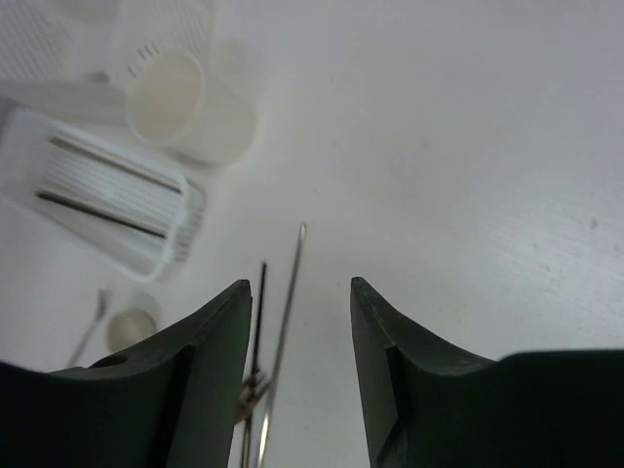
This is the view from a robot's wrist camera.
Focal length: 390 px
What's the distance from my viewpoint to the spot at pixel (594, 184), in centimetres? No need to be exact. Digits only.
26
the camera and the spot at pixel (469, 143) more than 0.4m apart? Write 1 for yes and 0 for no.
0
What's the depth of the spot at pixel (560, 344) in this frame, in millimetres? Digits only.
256
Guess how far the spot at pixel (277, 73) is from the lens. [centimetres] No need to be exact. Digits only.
35
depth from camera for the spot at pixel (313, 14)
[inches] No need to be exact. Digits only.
14
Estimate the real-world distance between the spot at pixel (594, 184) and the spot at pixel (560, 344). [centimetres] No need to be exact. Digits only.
11
